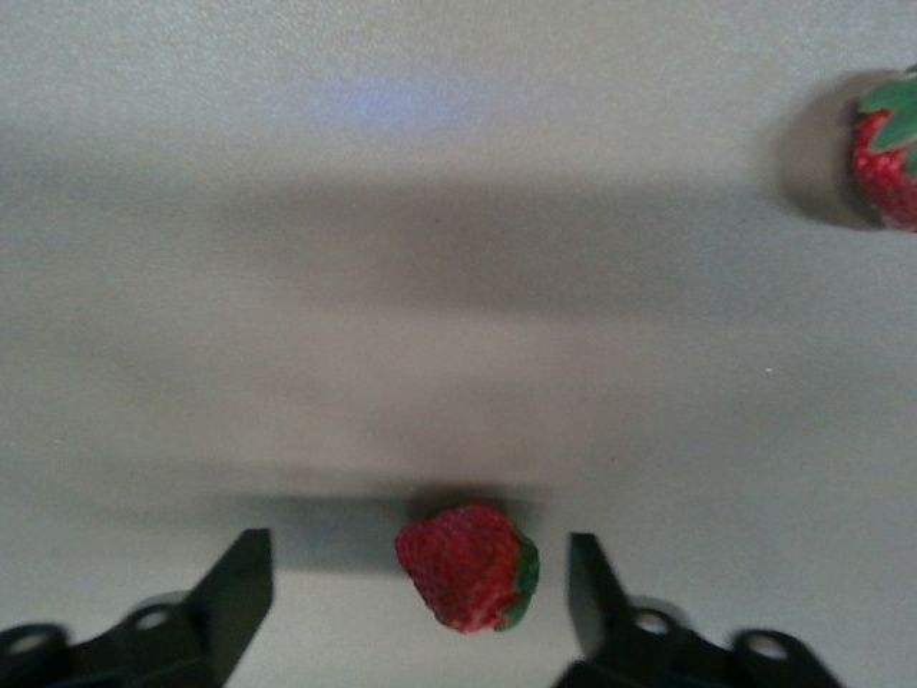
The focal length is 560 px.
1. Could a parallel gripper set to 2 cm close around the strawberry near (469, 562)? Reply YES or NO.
NO.
